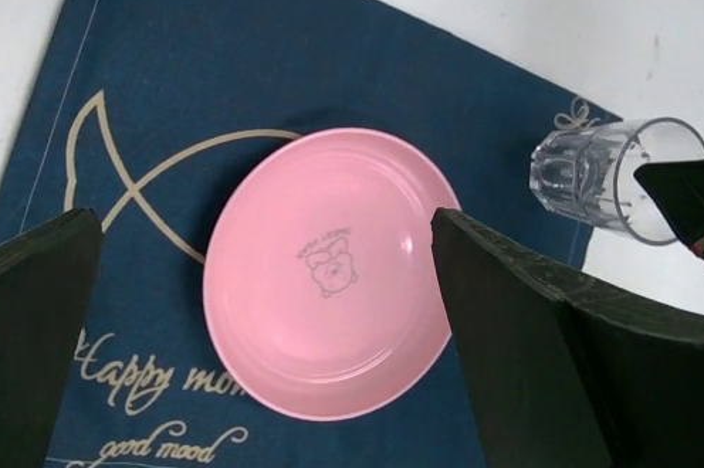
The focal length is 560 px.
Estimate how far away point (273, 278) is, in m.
0.377
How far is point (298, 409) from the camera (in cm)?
36.9
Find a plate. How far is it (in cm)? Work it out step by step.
Location: (325, 308)
Edge pixels: (319, 420), (338, 129)
Size in pixels = √((338 - 319)² + (420 - 129)²) = 292 px
Physical size ≈ 19.7 cm
Distance = focal length × physical size / size in pixels = 560 × 19.7 / 292 = 37.8 cm
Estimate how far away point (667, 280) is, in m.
0.530
